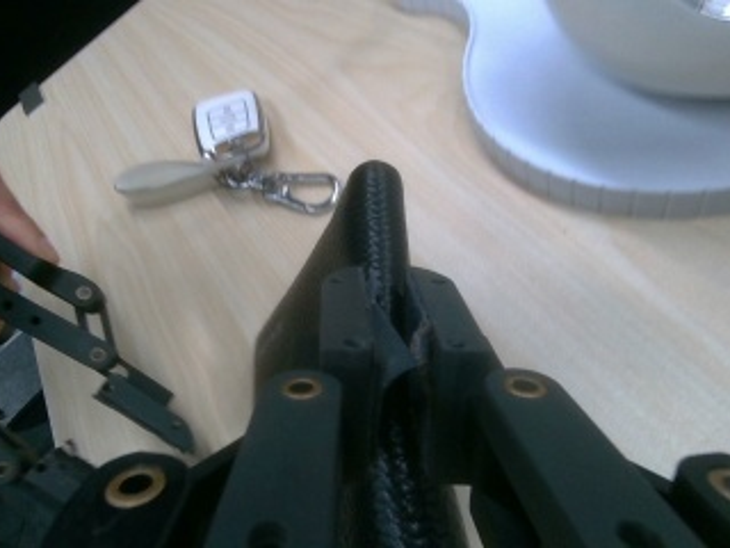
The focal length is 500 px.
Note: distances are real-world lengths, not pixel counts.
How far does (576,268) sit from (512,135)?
2.44 inches

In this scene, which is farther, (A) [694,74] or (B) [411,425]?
(A) [694,74]

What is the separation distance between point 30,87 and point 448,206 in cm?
44.2

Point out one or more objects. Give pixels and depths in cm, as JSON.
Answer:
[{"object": "key fob", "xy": [231, 122], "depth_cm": 26.6}]

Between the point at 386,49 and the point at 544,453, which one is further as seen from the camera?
the point at 386,49

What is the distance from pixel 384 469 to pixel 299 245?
16.6 cm

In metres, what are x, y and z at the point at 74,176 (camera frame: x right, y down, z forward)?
(-0.208, -0.070, 0.342)

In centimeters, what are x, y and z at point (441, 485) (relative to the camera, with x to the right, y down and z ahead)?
(1.3, 3.5, 8.3)

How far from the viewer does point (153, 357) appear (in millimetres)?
238

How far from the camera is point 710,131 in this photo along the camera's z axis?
0.594ft

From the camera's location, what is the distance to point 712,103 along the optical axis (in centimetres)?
18.6

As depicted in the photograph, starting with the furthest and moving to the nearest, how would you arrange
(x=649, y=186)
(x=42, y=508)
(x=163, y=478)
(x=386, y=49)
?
(x=386, y=49)
(x=649, y=186)
(x=42, y=508)
(x=163, y=478)

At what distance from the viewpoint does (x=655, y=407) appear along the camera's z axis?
0.521 ft

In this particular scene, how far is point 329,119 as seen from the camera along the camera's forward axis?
0.274 metres

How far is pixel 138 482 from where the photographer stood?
2.26 inches

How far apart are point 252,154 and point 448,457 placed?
211mm

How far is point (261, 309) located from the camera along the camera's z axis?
0.229 m

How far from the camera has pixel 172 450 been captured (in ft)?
0.688
